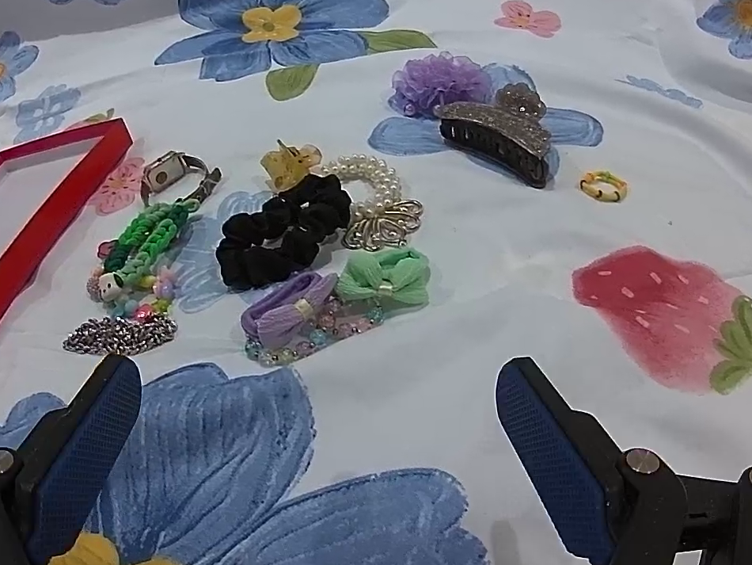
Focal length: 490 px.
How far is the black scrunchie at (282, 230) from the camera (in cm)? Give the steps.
Physical size ≈ 8.7 cm
Opposite edges: (219, 271), (350, 197)
Size in pixels = √((350 − 219)² + (271 − 197)²) = 150 px
Distance = focal length × physical size / size in pixels = 490 × 8.7 / 150 = 28.4 cm
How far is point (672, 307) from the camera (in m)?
0.200
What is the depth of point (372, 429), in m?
0.186
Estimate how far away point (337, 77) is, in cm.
45.2
